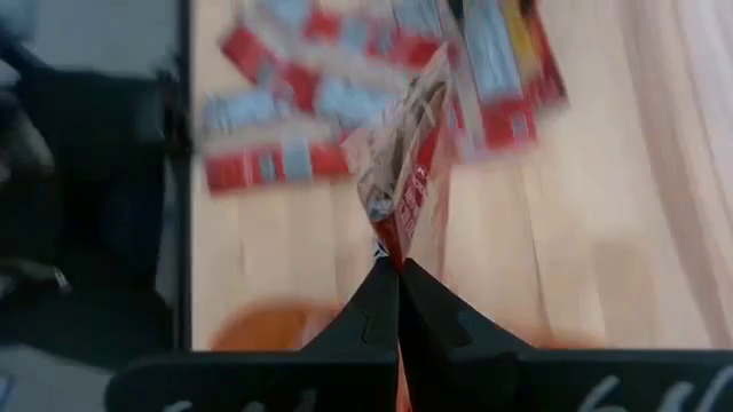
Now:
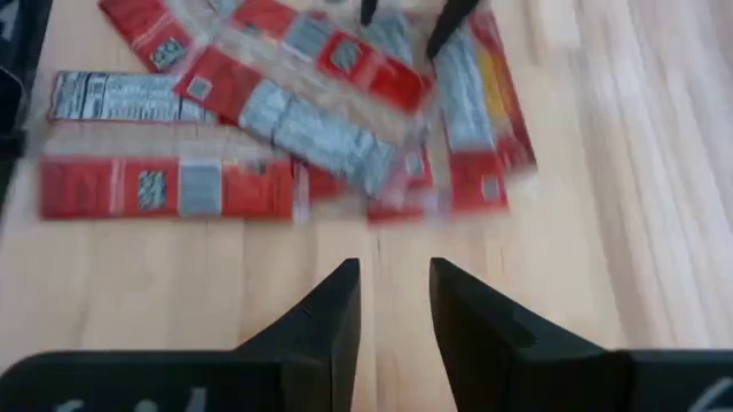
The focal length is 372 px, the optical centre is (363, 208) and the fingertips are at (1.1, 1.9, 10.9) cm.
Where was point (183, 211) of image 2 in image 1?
[288, 177]
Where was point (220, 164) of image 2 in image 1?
[307, 141]
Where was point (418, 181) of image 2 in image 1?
[453, 131]
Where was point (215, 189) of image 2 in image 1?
[306, 159]
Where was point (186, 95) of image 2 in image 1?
[279, 97]
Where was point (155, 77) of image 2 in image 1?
[259, 90]
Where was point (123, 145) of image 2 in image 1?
[247, 140]
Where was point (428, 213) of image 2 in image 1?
[467, 156]
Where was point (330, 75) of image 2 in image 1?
[373, 59]
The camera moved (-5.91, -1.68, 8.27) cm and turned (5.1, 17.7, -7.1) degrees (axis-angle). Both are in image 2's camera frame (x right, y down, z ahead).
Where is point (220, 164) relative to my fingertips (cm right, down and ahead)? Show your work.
Match in image 1: (307, 141)
Lens distortion: small
Corrected for the turn = (307, 141) rotated by (-5.1, -17.7, 7.1) degrees = (189, 156)
Parallax in x = 189 - 220 = -31 px
Pixels from centre = 189 - 363 = -174 px
Depth = (focal length * move right - pixels from centre * move ahead) / parallax = (372 * (-5.91) - (-174) * 8.27) / (-31) = (-2198.52 - (-1438.98)) / (-31) = -759.54 / (-31) = 24.5 cm
Right of the camera = (x - centre x) * depth / focal length = (220 - 363) * 24.5 / 372 = -9.4 cm
Down from the camera = (y - centre y) * depth / focal length = (164 - 208) * 24.5 / 372 = -2.9 cm
Offset = (right, down, depth) - fingertips = (-9.4, -2.9, 24.5) - (1.1, 1.9, 10.9) = (-10.5, -4.8, 13.6) cm
If I closed now, would that point be between the fingertips? no
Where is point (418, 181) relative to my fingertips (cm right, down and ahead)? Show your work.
Match in image 1: (453, 131)
Lens distortion: small
Corrected for the turn = (453, 131) rotated by (-5.1, -17.7, 7.1) degrees = (343, 171)
Parallax in x = 343 - 418 = -75 px
Pixels from centre = 343 - 363 = -20 px
Depth = (focal length * move right - pixels from centre * move ahead) / parallax = (372 * (-5.91) - (-20) * 8.27) / (-75) = (-2198.52 - (-165.4)) / (-75) = -2033.12 / (-75) = 27.1 cm
Right of the camera = (x - centre x) * depth / focal length = (418 - 363) * 27.1 / 372 = 4.0 cm
Down from the camera = (y - centre y) * depth / focal length = (181 - 208) * 27.1 / 372 = -2.0 cm
Offset = (right, down, depth) - fingertips = (4.0, -2.0, 27.1) - (1.1, 1.9, 10.9) = (2.9, -3.9, 16.2) cm
If I closed now, would that point be between the fingertips? no
